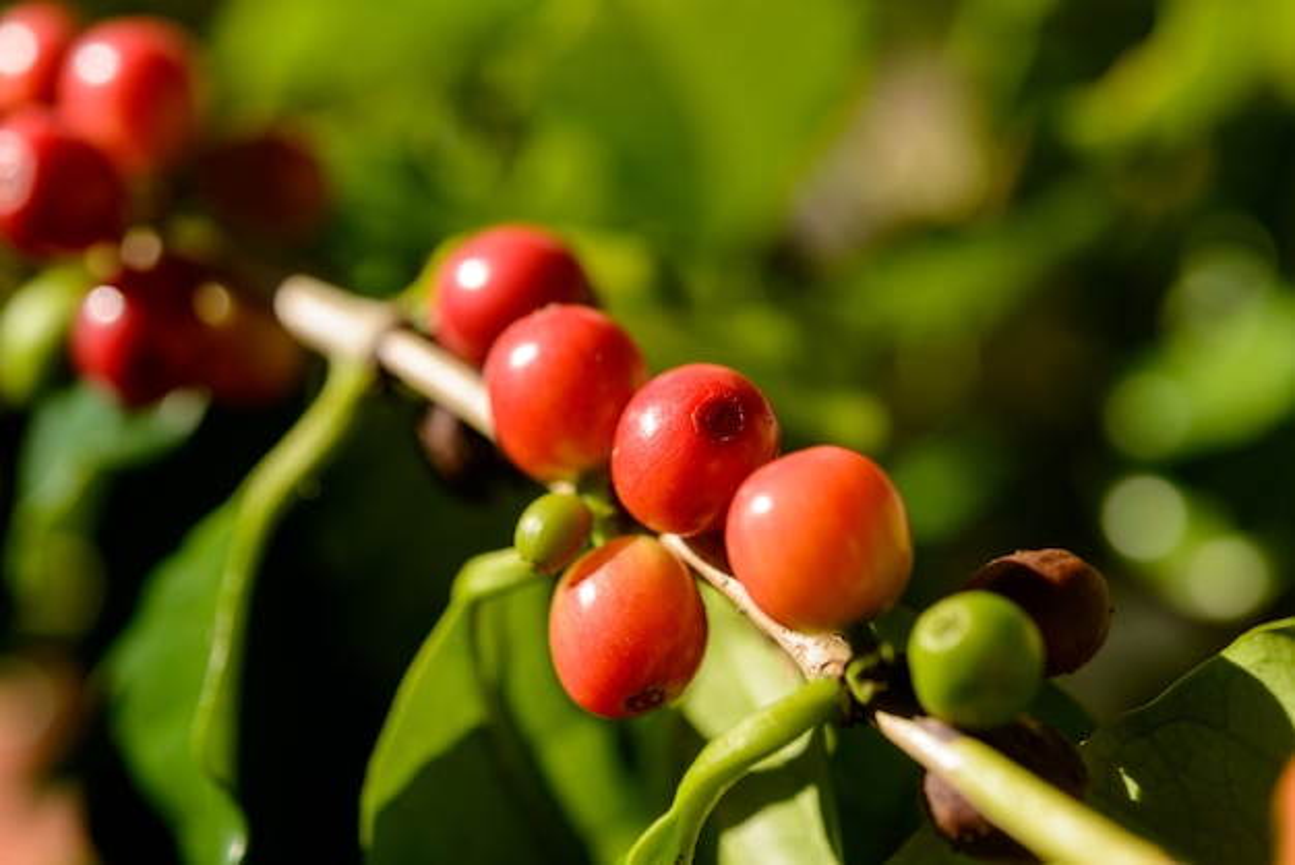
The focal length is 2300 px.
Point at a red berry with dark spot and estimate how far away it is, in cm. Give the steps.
Position in the image: (627, 628)
Edge pixels: (615, 717), (638, 534)
Size in the image = √((638 - 615)² + (717 - 534)²) = 184 px
Actual size ≈ 1.4 cm
Depth = focal length · actual size / size in the image = 2300 · 1.4 / 184 = 17.5 cm
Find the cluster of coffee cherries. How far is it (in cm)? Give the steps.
Position in the image: (733, 510)
Edge pixels: (435, 323), (1087, 783)
Size in the image = √((1087 - 435)² + (783 - 323)²) = 798 px
Actual size ≈ 6.0 cm
Depth = focal length · actual size / size in the image = 2300 · 6.0 / 798 = 17.3 cm
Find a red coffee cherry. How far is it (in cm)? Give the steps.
Position in the image: (820, 539)
Edge pixels: (741, 485), (900, 594)
Size in the image = √((900 - 741)² + (594 - 485)²) = 193 px
Actual size ≈ 1.4 cm
Depth = focal length · actual size / size in the image = 2300 · 1.4 / 193 = 16.7 cm
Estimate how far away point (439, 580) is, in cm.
23.6
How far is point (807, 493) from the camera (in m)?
0.16
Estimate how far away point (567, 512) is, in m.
0.18
